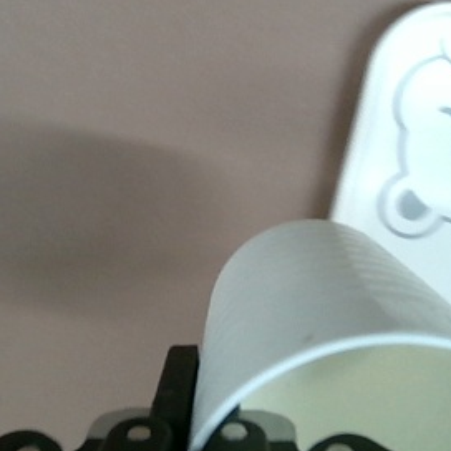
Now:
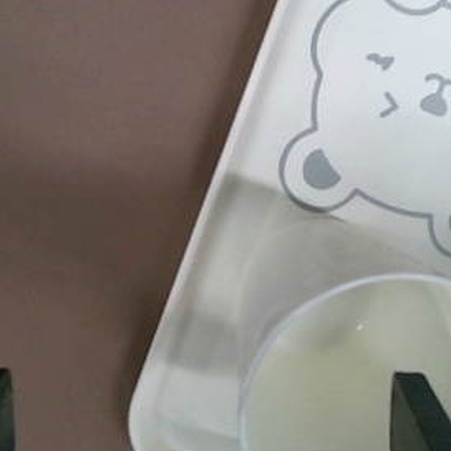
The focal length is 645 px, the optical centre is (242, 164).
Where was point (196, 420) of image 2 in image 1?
hidden
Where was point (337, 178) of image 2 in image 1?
[426, 209]
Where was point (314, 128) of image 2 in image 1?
[404, 173]
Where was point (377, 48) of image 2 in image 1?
[447, 102]
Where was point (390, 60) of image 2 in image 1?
out of view
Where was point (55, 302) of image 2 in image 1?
hidden
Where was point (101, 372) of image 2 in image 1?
hidden
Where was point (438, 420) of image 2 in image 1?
on the gripper
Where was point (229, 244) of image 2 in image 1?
hidden
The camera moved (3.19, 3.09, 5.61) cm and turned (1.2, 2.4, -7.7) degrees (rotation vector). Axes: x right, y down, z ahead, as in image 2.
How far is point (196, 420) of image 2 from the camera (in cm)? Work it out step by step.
In image 1: hidden, so can't triangulate
Depth by eye ~ 24.5 cm
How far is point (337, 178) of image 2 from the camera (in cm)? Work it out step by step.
In image 1: (426, 209)
Lens distortion: small
Without the rotation = (426, 209) rotated by (-1.2, -2.4, 7.7) degrees = (389, 244)
Shift in y = 244 - 178 = 66 px
Pixels from centre = 244 - 164 = 80 px
Depth = (focal length * move down - pixels from centre * move ahead) / shift = (645 * 3.09 - 80 * 5.61) / 66 = (1993.05 - 448.8) / 66 = 1544.25 / 66 = 23.4 cm
